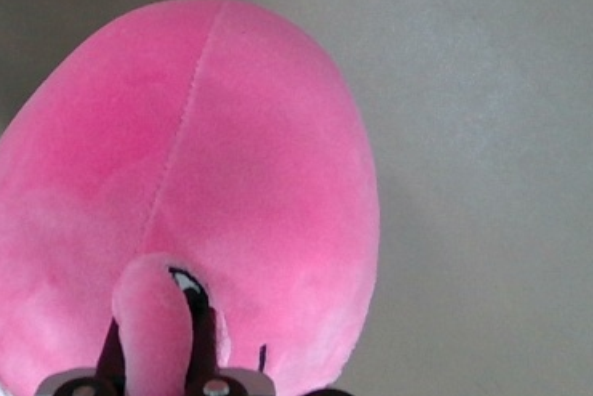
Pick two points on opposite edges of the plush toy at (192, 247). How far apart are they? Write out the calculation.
Actual size ~ 14.0 cm
Edges: (13, 120), (346, 357)
Size in pixels = sqrt((346 - 13)**2 + (357 - 120)**2) = 409 px
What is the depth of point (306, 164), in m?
0.201
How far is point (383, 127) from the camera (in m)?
0.434
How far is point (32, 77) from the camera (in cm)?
45.8
